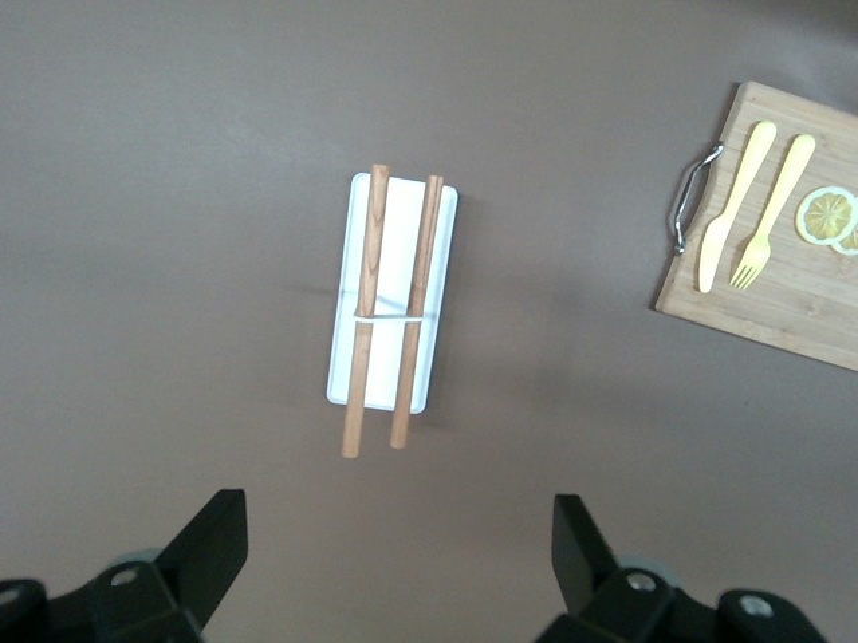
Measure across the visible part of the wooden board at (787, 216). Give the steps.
Actual span ≈ 24.3 cm
Edge pixels: (751, 339), (821, 105)
Span in pixels = √((821 - 751)² + (339 - 105)²) = 244 px
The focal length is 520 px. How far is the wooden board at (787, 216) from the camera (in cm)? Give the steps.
Distance = focal length × actual span / span in pixels = 520 × 24.3 / 244 = 51.8 cm
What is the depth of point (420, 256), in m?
0.437
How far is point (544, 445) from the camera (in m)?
0.587
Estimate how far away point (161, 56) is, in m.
0.488
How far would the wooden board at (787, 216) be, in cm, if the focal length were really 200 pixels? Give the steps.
Distance = focal length × actual span / span in pixels = 200 × 24.3 / 244 = 19.9 cm
